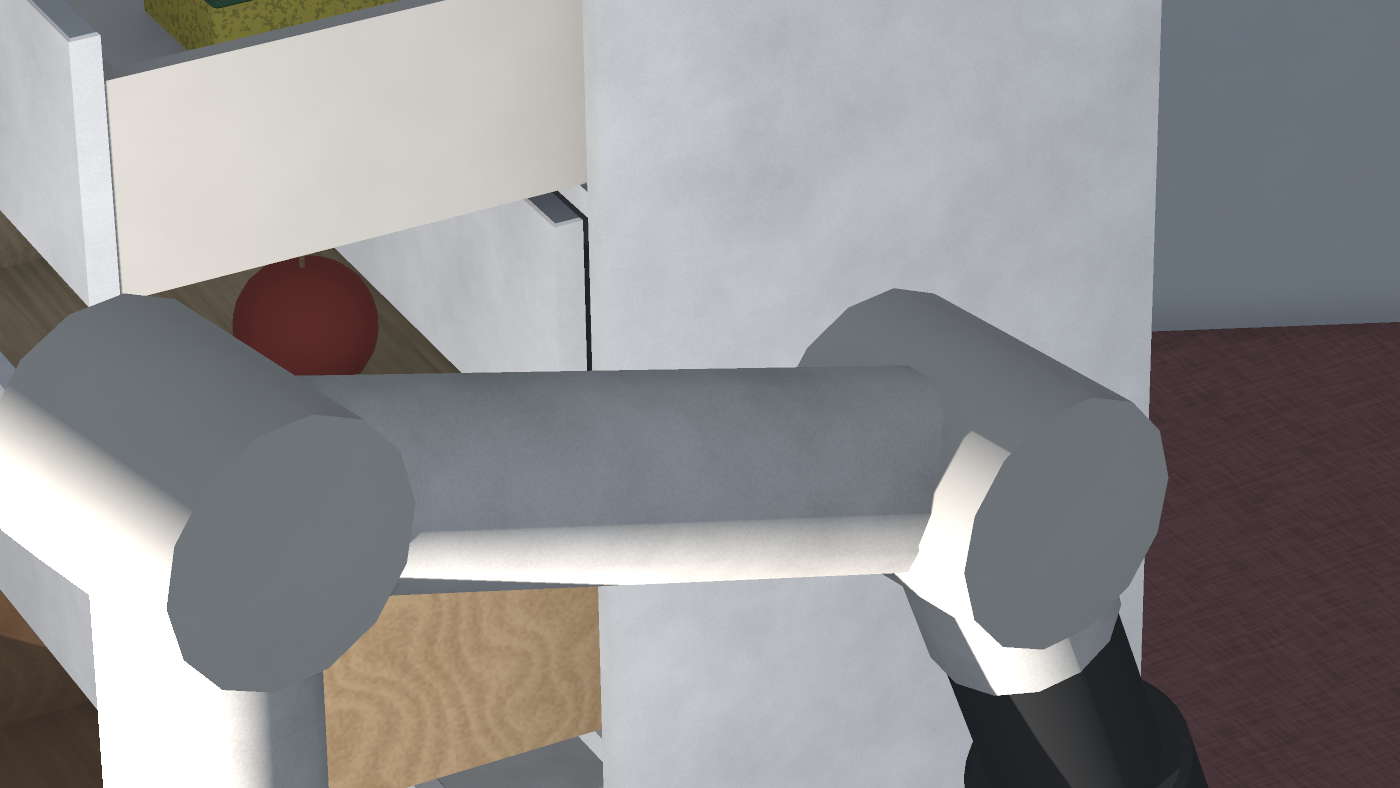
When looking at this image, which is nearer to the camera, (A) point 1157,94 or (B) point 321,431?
(B) point 321,431

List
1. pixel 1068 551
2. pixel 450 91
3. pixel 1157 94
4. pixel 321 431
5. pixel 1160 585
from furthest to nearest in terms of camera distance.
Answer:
pixel 1160 585 → pixel 1157 94 → pixel 450 91 → pixel 1068 551 → pixel 321 431

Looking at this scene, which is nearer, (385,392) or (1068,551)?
(385,392)

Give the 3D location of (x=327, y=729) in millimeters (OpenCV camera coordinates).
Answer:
(-143, 129, 2096)

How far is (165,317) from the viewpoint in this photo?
55.34 inches

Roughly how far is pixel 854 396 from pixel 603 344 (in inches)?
22.14

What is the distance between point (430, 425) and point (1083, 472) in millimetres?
203

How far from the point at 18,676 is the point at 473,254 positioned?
0.569 meters

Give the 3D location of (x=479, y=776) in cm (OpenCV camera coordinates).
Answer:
(-9.5, 16.4, 234.6)

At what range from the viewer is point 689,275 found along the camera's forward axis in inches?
81.06

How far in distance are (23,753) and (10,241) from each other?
25.8 centimetres

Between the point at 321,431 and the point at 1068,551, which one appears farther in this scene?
the point at 1068,551

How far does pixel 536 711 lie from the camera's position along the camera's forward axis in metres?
2.141

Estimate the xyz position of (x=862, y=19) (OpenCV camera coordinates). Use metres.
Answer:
(0.061, -0.140, 2.045)

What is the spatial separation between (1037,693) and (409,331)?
0.892 meters

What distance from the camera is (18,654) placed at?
2594mm

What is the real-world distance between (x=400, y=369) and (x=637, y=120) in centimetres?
41.7

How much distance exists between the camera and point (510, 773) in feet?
7.703

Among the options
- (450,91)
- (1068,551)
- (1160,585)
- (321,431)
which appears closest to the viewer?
(321,431)

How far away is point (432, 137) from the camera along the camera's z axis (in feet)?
6.556

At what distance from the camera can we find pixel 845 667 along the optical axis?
2183 mm

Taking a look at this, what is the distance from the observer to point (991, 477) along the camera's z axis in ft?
4.894

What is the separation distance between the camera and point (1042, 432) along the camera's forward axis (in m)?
1.497
